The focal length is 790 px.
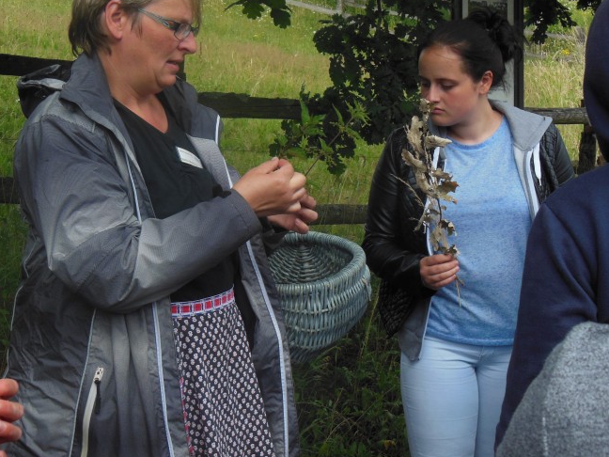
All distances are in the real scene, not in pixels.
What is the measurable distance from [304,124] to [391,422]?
7.39ft

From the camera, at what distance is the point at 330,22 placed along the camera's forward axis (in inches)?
176

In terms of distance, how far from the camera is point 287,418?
2.29 m

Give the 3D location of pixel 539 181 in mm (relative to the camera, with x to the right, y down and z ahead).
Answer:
(781, -154, 2619)

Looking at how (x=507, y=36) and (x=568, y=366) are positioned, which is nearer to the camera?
(x=568, y=366)

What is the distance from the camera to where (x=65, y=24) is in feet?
25.4

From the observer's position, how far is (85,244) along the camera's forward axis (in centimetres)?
184

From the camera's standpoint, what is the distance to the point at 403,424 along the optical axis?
162 inches

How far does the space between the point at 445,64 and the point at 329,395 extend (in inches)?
85.1

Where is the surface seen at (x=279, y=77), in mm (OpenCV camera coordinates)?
(-259, -1567, 8214)

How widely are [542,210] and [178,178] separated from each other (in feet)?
3.32

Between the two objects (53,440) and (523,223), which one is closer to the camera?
(53,440)

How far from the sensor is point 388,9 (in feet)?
14.7

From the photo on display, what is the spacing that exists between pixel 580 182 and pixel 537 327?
30 cm

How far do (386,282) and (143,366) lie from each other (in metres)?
1.08

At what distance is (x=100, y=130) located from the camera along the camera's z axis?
6.50ft

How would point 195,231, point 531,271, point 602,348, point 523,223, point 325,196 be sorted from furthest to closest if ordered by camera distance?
1. point 325,196
2. point 523,223
3. point 195,231
4. point 531,271
5. point 602,348

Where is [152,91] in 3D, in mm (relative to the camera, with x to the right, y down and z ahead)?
(-420, -378, 2190)

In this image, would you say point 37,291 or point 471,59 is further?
point 471,59

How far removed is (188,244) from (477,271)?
3.58ft

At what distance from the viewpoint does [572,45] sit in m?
12.6

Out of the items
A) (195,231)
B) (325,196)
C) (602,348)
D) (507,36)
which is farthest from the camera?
(325,196)

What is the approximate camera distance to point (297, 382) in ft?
13.7
